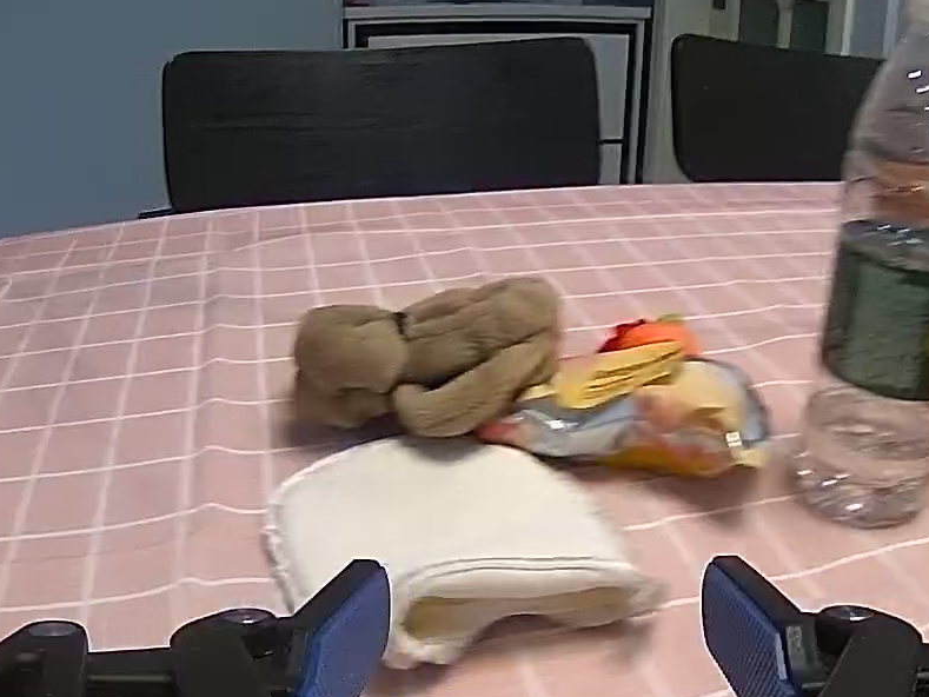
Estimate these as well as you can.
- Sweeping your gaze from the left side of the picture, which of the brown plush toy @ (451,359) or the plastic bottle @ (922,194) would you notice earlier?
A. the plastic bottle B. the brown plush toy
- B
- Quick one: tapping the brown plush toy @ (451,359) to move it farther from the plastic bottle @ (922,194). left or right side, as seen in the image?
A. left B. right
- B
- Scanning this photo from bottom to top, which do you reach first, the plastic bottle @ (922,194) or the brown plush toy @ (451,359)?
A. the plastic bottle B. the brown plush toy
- B
